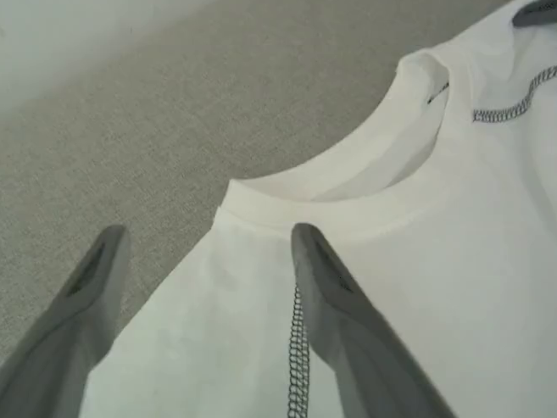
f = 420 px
> depth of the surface at <131, 373>
In millimeters, please. Answer in a sentence.
The z-distance from the camera to the surface at <131, 373> is 174 mm.
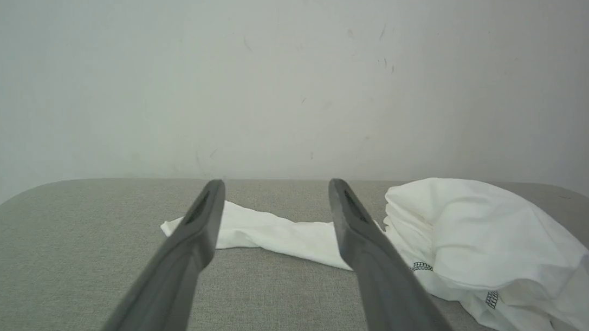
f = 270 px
> depth of the surface at <302, 53>
In millimeters, please. Answer in a sentence.
The z-distance from the camera to the surface at <302, 53> is 517 mm.
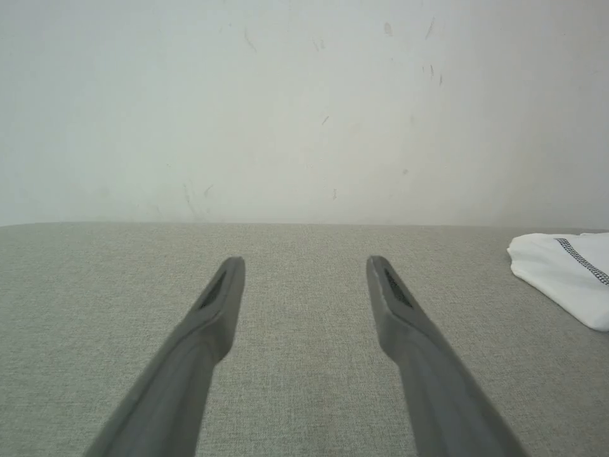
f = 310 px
> depth of the surface at <595, 35>
In millimeters, please. Answer in a sentence.
The z-distance from the camera to the surface at <595, 35> is 448 mm.
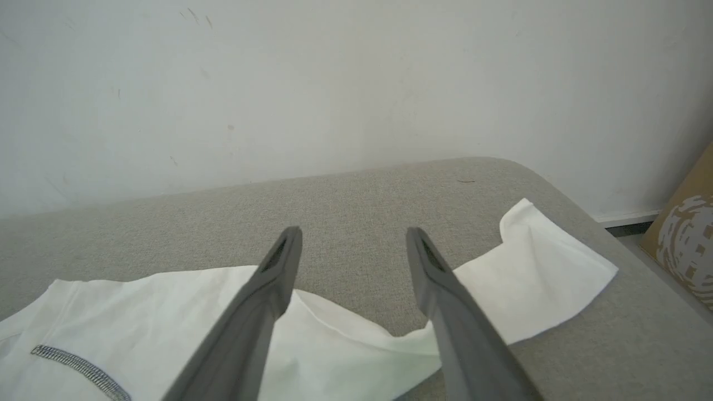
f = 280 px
> depth of the surface at <146, 248>
In millimeters, please. Answer in a sentence.
The z-distance from the camera to the surface at <146, 248> is 274 mm.
